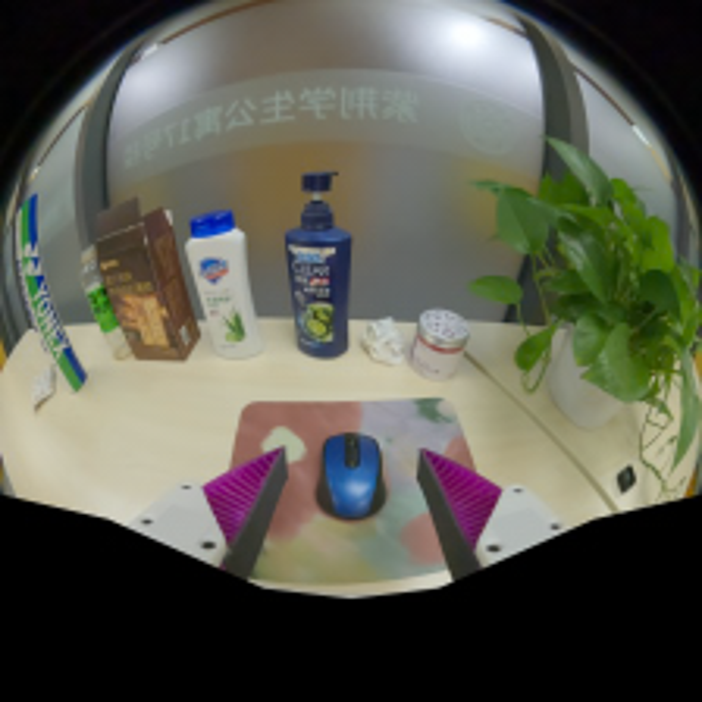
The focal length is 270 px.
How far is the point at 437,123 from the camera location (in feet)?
1.031

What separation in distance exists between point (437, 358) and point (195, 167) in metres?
0.523

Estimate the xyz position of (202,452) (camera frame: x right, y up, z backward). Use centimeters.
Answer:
(-16.6, -11.4, -25.7)

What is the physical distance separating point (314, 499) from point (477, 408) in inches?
8.84

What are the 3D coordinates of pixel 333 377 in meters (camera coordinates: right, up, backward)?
(-0.023, -0.036, -0.355)

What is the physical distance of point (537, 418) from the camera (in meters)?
0.300

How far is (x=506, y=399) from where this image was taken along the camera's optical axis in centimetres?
33.0

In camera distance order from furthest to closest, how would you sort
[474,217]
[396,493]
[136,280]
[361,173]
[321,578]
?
[474,217], [361,173], [136,280], [396,493], [321,578]

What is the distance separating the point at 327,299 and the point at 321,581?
297 mm

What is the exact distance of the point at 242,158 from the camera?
0.356 meters

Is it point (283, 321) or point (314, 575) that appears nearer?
point (314, 575)

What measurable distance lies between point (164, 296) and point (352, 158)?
355 millimetres

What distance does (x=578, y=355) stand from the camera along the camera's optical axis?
0.534ft

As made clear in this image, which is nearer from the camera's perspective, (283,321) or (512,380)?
(512,380)

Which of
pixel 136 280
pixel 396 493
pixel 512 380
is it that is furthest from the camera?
pixel 512 380

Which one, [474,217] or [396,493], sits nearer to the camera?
[396,493]

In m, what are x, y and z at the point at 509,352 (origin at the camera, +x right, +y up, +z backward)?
(0.264, -0.004, -0.406)

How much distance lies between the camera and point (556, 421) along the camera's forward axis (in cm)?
29.4

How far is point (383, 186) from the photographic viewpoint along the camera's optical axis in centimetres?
39.9

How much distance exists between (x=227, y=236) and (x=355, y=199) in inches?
9.66

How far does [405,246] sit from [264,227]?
26.1cm

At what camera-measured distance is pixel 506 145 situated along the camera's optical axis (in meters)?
0.319

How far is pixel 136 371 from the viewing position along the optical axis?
34.2 cm
